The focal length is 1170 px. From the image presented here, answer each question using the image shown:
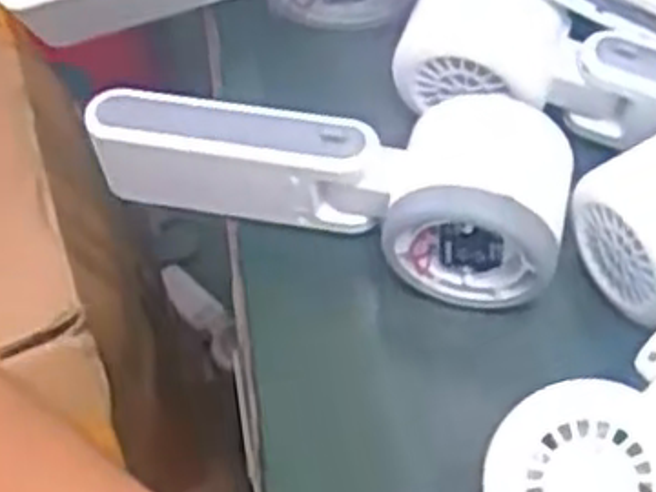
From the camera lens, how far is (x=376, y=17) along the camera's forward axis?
0.474 m

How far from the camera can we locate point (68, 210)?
711 millimetres

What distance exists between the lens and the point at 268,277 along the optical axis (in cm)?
44.1

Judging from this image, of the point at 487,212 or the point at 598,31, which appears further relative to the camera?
the point at 598,31

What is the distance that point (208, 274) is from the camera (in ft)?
4.127

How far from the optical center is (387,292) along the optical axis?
0.419 metres

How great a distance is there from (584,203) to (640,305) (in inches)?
1.55

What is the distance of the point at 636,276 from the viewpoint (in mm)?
387

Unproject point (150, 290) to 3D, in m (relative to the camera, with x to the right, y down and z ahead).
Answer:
(-0.123, 0.031, 0.823)

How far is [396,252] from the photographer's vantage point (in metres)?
0.396

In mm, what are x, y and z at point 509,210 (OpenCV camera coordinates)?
(58, -11, 370)

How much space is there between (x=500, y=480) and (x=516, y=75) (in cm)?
17.1

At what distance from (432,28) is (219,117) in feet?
0.294

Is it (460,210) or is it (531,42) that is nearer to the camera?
(460,210)

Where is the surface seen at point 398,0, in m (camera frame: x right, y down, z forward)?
(0.028, -0.098, 0.462)

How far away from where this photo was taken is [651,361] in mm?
339

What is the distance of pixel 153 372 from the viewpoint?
81.6 cm

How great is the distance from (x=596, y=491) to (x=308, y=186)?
0.147 meters

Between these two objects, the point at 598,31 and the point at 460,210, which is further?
the point at 598,31

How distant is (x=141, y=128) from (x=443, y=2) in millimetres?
121

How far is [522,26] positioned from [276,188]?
0.109 m
